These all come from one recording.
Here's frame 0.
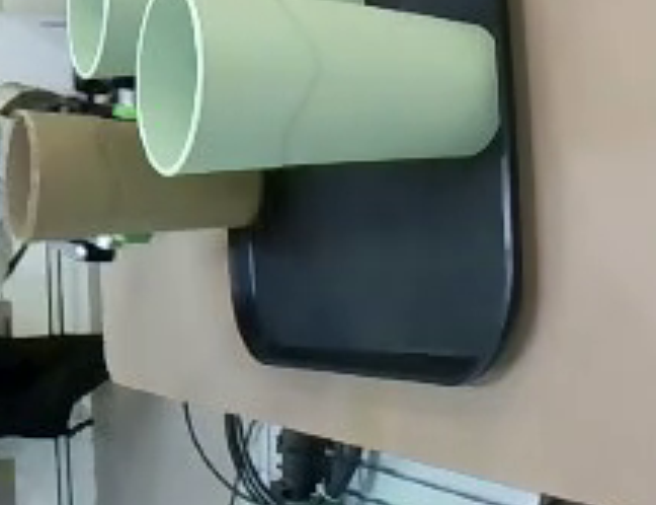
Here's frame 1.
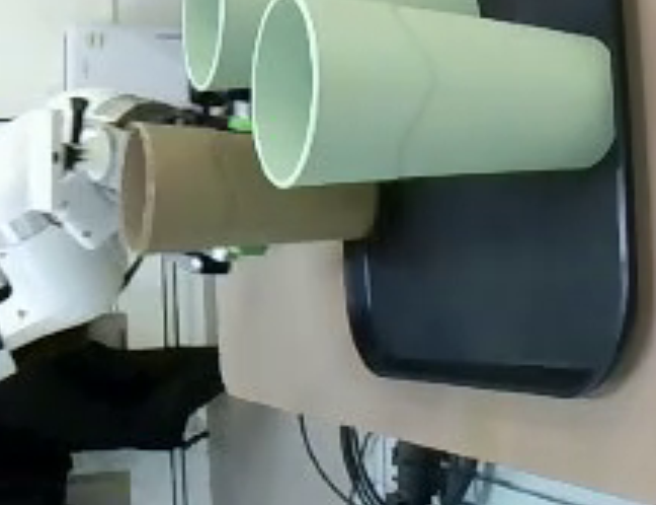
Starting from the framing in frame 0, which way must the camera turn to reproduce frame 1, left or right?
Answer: left
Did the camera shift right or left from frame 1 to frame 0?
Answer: right
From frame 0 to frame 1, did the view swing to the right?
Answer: no
